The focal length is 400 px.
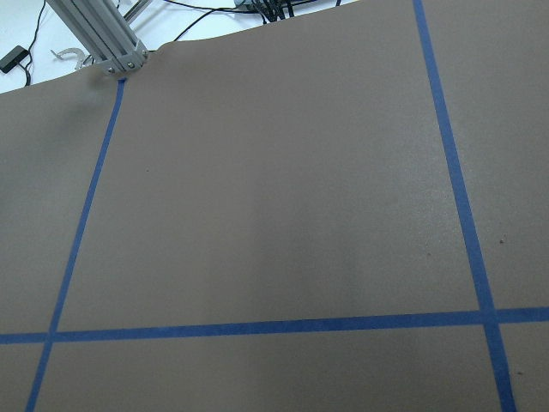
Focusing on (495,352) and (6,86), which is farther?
(6,86)

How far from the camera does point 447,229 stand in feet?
1.073

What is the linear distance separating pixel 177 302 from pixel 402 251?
20.8cm

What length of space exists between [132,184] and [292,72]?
9.09 inches

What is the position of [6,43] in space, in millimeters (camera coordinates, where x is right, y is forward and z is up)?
(-674, 988, 405)

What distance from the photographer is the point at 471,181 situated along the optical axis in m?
0.341

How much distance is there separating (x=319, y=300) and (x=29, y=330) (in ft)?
0.994

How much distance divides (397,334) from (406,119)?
208mm

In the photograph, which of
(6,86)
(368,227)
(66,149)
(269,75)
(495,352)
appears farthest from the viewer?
(6,86)

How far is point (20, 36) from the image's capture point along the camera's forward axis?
0.984 meters

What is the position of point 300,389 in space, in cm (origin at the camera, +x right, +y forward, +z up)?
(2.0, 30.2, -14.1)

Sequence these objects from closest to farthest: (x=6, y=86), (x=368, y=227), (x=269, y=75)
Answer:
(x=368, y=227)
(x=269, y=75)
(x=6, y=86)

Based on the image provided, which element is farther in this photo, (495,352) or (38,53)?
(38,53)

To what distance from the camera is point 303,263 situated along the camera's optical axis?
0.351m

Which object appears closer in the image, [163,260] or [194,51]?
[163,260]

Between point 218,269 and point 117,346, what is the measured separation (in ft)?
0.382

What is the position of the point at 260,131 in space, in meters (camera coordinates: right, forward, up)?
(-0.016, 0.443, 0.082)

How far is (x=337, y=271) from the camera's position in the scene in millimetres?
338

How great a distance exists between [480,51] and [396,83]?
0.088 metres

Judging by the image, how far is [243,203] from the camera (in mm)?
402

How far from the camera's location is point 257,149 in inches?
16.97

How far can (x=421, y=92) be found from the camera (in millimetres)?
403

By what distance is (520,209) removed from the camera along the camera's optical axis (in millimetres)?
317
